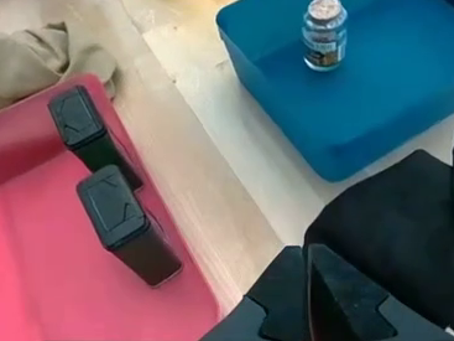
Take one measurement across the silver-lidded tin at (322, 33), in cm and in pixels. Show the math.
Actual size ≈ 4.0 cm
Edges: (302, 32), (345, 35)
Size in pixels = √((345 − 302)² + (35 − 32)²) = 43 px
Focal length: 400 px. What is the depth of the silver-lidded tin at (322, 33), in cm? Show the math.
Distance from the camera = focal length × actual size / size in pixels = 400 × 4.0 / 43 = 37.2 cm
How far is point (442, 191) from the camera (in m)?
0.273
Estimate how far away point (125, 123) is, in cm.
39.1
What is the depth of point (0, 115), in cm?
32.5
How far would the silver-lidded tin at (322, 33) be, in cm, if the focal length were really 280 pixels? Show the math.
Distance from the camera = focal length × actual size / size in pixels = 280 × 4.0 / 43 = 26.0 cm
